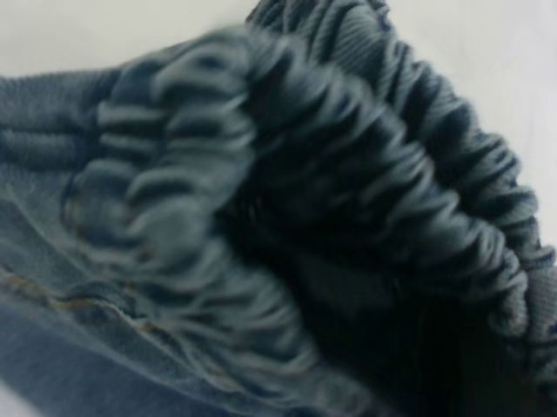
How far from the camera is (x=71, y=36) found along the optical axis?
1.144ft

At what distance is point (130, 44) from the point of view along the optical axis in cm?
36.7

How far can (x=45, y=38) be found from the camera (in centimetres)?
34.0

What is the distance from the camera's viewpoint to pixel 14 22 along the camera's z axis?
13.12 inches

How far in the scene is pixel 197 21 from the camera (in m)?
0.40

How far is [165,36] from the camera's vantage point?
383 mm
